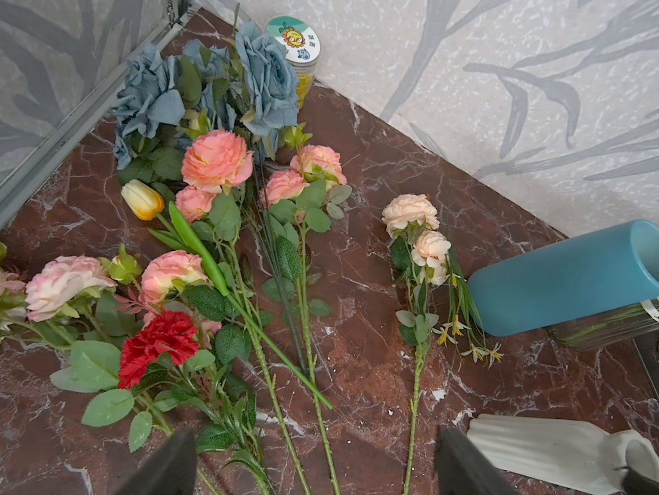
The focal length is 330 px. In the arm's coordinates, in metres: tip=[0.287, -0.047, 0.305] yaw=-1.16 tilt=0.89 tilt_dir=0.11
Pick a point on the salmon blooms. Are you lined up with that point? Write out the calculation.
Salmon blooms: pixel (214, 158)
Where the gripper would land if it went straight down: (229, 412)
Offset right in the image ≈ -0.039 m
Offset up in the image ≈ 0.216 m
Image right, in the arm's axes = (cos(yaw), sin(yaw)) = (cos(-1.16), sin(-1.16)) = (0.399, -0.917)
Image up, in the arm's axes = (-sin(yaw), cos(yaw)) = (0.917, 0.399)
Move = offset right * image right + offset up * image up = -0.039 * (0.399, -0.917) + 0.216 * (0.917, 0.399) = (0.183, 0.122) m
Goal = tip + move = (0.287, -0.047) + (0.183, 0.122) = (0.470, 0.075) m
Distance to move = sqrt(0.183^2 + 0.122^2) = 0.220 m
Lined up (within 0.02 m)? 0.220 >= 0.02, so no
